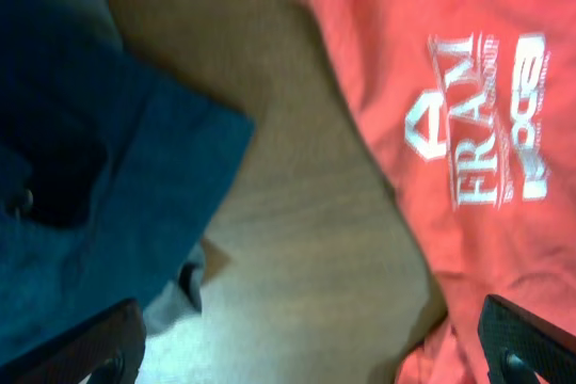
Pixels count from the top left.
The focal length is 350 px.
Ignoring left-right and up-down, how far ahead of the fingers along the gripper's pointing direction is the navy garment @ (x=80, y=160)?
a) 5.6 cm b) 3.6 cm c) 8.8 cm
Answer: c
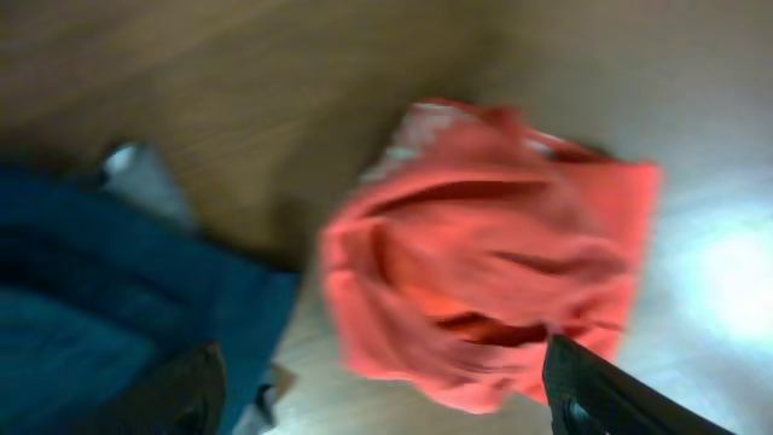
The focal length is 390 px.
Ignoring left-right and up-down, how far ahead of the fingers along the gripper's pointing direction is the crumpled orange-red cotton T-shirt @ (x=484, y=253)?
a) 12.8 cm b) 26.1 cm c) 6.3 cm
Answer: a
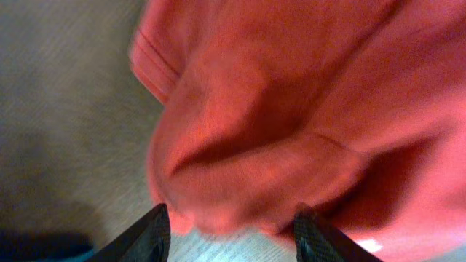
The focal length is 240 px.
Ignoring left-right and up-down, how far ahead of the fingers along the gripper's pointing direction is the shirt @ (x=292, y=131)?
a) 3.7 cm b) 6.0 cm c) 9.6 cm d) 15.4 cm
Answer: b
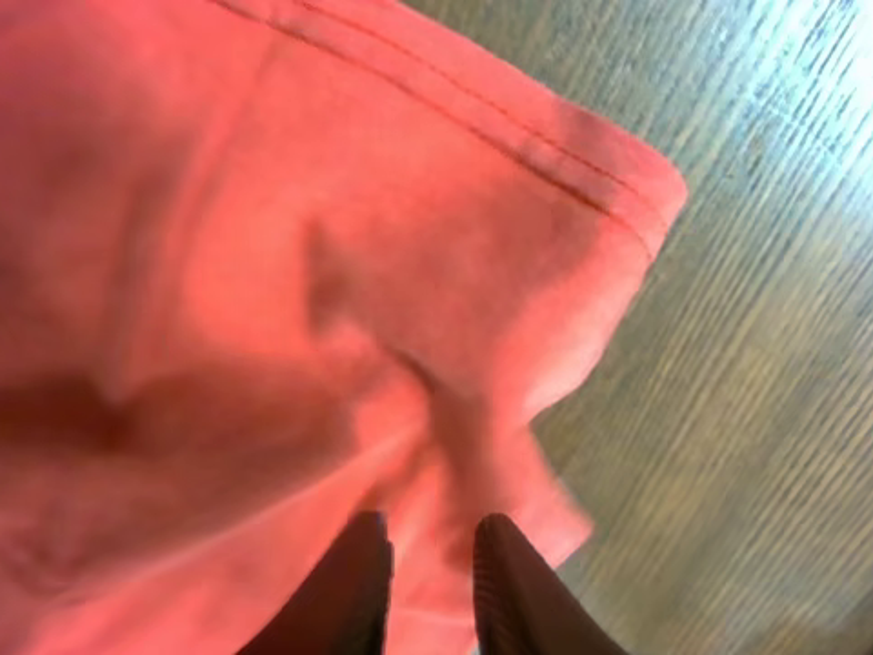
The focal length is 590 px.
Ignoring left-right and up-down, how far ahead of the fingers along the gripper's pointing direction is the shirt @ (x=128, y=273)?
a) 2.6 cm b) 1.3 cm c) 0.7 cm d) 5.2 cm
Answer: d
